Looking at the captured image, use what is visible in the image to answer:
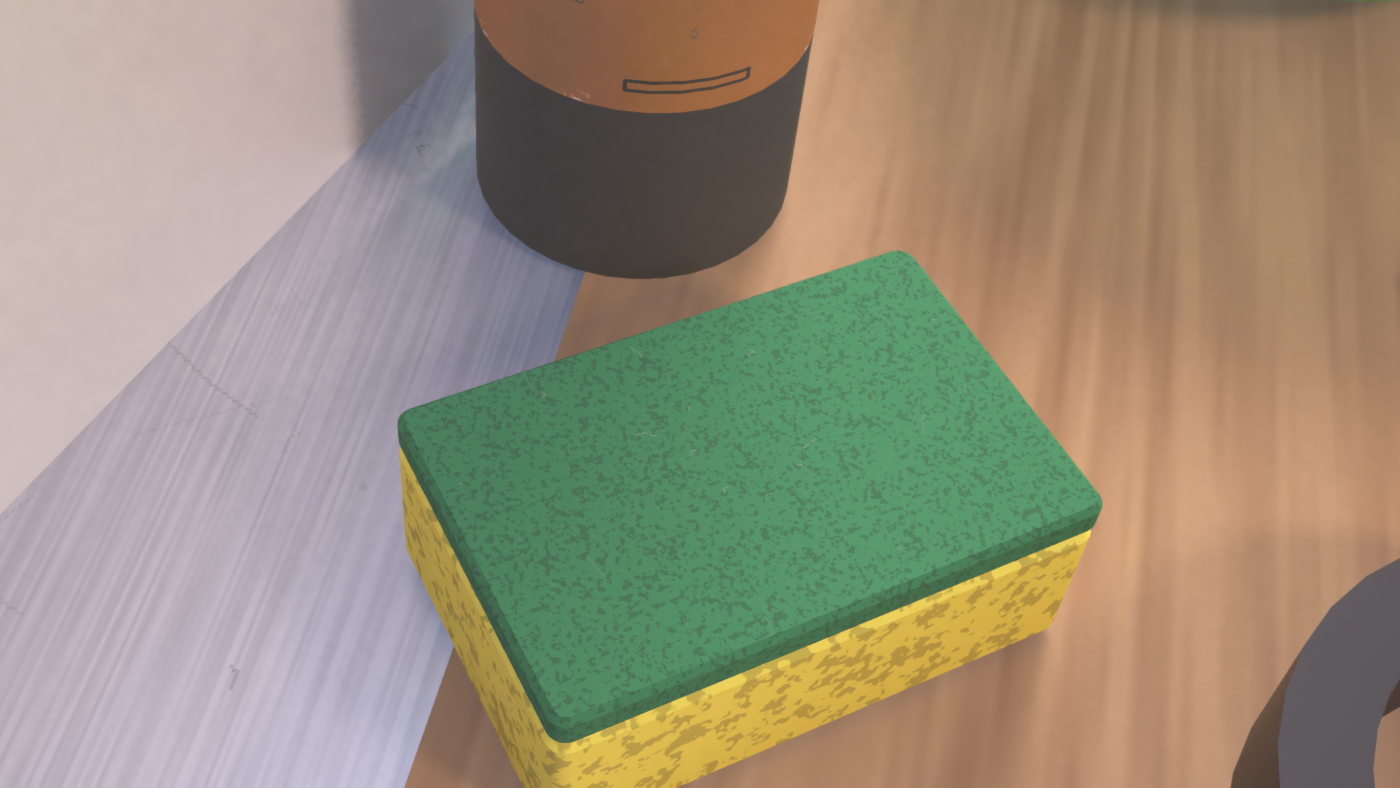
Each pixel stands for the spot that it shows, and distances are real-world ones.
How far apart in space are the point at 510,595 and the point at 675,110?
0.095 meters

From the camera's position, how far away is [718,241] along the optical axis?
1.074 feet

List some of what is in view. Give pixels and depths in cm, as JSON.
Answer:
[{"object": "sponge", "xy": [737, 526], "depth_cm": 25.3}]

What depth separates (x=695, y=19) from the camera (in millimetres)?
284

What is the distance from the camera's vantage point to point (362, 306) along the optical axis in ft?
1.054

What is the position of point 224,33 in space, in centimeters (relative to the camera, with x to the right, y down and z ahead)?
(-7.6, -5.8, 28.9)

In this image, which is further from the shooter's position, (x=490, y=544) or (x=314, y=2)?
(x=314, y=2)

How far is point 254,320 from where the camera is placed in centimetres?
31.7

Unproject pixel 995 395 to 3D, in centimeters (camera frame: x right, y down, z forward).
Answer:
(4.5, 0.0, 27.3)

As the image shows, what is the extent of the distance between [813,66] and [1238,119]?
0.289 ft

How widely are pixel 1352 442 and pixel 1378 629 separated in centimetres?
6.2

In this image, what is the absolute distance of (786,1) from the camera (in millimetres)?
292

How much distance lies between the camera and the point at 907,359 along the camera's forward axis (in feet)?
0.906

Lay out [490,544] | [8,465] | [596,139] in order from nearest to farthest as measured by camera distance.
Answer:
[490,544]
[8,465]
[596,139]

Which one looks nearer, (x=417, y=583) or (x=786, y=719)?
(x=786, y=719)

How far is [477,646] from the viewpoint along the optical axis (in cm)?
25.8

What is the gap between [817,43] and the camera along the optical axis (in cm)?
37.6

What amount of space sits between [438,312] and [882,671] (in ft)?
0.352
